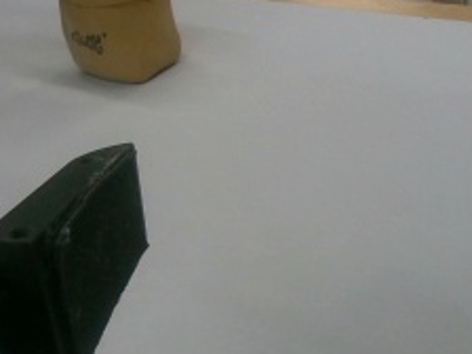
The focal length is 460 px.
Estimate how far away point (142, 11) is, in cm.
31.4
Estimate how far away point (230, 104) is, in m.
0.307
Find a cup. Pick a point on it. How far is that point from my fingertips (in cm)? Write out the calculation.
Where the fingertips would meet: at (328, 207), depth: about 11.2 cm
Cup: at (119, 17), depth: about 30.7 cm
Forward = object depth - fingertip depth = 30.7 - 11.2 = 19.5 cm
Right of the fingertips: about -12.5 cm
Down from the fingertips: about -11.6 cm
Total distance = sqrt(forward^2 + right^2 + down^2) = sqrt(19.5^2 + (-12.5)^2 + (-11.6)^2) = 25.9 cm
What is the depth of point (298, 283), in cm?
18.8
